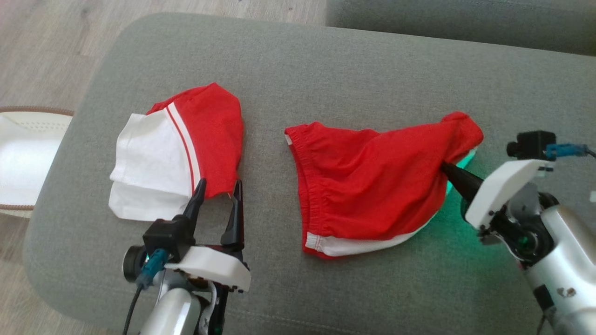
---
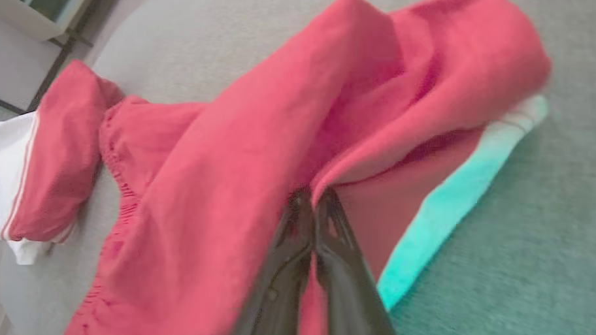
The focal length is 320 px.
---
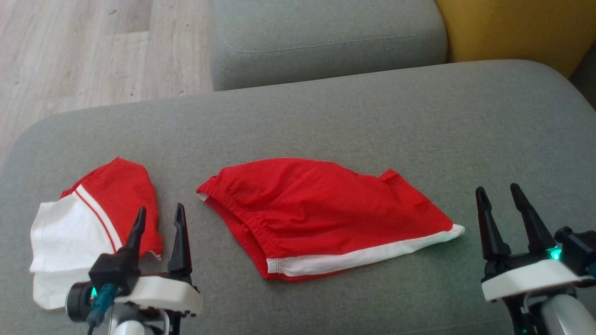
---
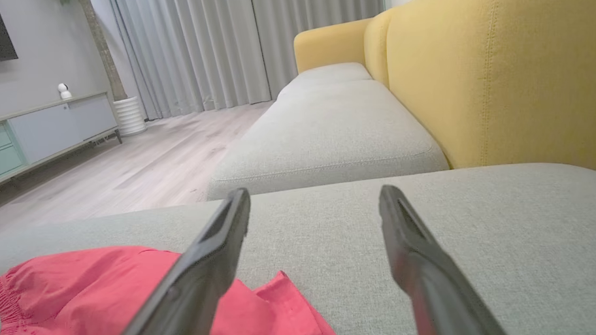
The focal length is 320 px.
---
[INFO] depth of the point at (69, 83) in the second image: 32 cm
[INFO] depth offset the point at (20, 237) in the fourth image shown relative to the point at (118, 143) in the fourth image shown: -258 cm
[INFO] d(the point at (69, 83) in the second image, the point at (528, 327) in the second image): 40 cm
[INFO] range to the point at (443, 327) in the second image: 11 cm
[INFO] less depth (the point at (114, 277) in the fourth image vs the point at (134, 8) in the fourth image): the point at (114, 277) in the fourth image
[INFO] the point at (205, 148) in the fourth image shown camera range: 235 cm
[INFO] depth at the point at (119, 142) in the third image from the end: 20 cm
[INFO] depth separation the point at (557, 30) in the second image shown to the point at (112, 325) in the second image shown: 3 cm
